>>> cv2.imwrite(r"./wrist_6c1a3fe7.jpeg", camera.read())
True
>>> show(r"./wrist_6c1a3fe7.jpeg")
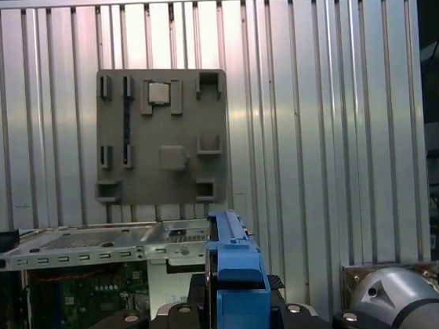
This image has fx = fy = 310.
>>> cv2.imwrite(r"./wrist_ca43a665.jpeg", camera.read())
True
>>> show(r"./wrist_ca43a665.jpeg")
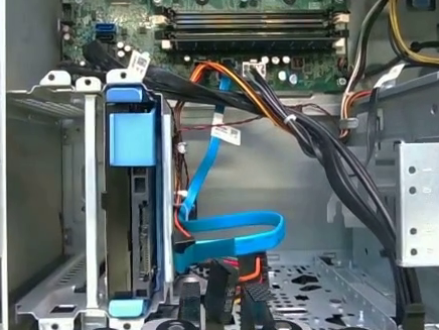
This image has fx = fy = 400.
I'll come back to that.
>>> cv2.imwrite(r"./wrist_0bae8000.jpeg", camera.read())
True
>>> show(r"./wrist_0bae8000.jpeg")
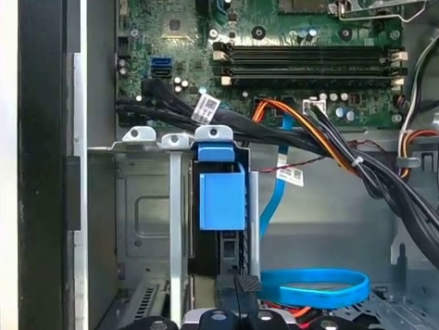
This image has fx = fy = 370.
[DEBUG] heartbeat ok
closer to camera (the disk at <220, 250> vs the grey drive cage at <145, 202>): the disk
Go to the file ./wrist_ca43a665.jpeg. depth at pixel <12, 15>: 216 mm
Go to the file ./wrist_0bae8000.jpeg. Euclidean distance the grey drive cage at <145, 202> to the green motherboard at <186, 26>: 155 mm
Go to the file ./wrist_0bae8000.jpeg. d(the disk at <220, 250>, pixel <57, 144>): 87 mm
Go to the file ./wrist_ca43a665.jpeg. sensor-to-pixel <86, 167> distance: 198 mm
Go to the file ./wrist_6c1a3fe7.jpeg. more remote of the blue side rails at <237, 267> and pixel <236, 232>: pixel <236, 232>
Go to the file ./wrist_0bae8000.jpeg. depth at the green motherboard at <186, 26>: 306 mm
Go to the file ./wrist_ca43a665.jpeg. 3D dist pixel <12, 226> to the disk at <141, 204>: 88 mm
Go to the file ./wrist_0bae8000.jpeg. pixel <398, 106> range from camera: 308 mm
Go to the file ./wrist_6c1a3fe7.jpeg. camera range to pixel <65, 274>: 477 mm
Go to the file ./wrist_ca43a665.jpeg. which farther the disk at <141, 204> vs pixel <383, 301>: pixel <383, 301>
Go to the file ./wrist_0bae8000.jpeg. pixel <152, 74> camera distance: 299 mm
